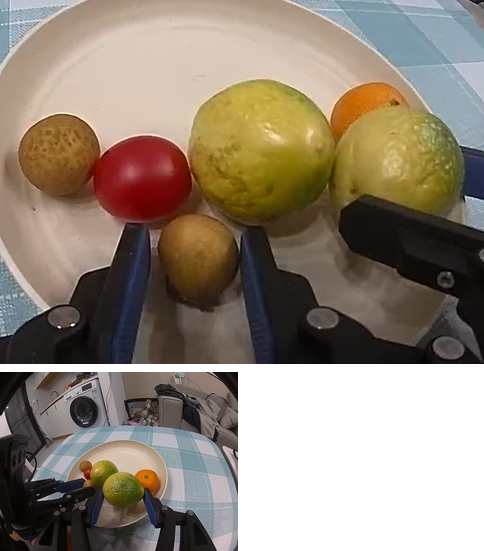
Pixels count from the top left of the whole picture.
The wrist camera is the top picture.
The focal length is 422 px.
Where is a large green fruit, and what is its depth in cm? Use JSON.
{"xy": [402, 159], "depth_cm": 15.0}
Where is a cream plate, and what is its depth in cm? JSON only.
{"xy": [139, 41], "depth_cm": 23.7}
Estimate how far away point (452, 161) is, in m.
0.15
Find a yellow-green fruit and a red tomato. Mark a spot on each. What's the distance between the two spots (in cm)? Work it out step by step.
Yellow-green fruit: at (262, 150), depth ≈ 14.7 cm
Red tomato: at (142, 178), depth ≈ 15.2 cm
Offset in the image plane ≈ 4.4 cm
Depth offset = 15.2 − 14.7 = 0.5 cm
Straight-line distance = √(offset in the image plane² + depth offset²) = √(4.4² + 0.5²) = 4.4 cm
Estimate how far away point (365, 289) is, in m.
0.17
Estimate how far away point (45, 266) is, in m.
0.14
